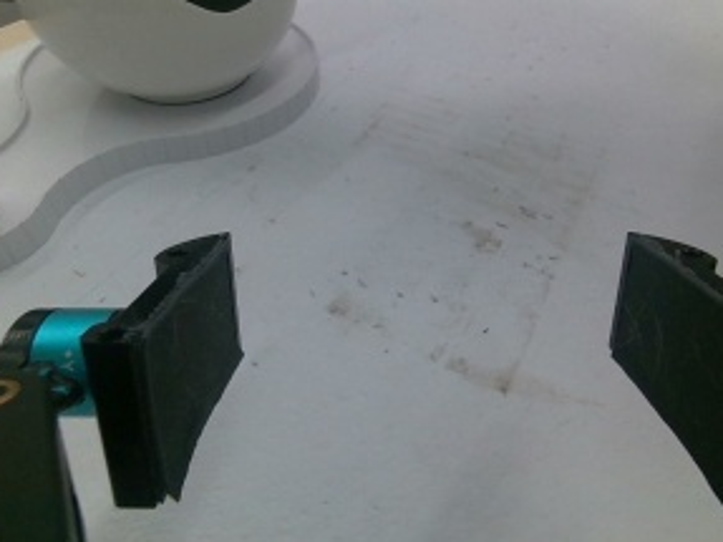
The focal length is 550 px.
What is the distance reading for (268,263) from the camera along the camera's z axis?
0.23m

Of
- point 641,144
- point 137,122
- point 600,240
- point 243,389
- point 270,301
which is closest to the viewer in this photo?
point 243,389

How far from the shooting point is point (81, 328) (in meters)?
0.08

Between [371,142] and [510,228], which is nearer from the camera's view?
[510,228]

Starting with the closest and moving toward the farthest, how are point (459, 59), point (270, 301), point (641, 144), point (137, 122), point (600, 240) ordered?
point (270, 301) → point (600, 240) → point (137, 122) → point (641, 144) → point (459, 59)

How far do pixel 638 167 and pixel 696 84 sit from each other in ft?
0.40

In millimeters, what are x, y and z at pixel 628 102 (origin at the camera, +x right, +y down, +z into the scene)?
(167, -106, 335)

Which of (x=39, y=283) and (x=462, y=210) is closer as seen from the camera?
(x=39, y=283)

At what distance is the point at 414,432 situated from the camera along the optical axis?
0.18m

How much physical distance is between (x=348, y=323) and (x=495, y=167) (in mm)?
127

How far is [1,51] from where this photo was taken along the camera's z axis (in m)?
0.34

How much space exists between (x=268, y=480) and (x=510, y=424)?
3.22 inches

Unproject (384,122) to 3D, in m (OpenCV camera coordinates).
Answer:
(0.013, -0.085, 0.310)

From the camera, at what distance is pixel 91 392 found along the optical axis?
0.07 m

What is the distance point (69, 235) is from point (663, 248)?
0.23 meters

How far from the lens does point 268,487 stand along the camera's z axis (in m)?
0.17

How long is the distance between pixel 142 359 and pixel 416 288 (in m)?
0.16

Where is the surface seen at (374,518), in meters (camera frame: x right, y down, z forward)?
(0.004, 0.074, 0.164)

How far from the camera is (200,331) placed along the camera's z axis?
3.51 inches

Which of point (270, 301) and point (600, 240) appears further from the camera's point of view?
point (600, 240)

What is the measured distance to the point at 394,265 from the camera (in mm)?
234

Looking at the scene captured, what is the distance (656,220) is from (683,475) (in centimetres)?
12.9

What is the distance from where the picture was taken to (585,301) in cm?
22.3
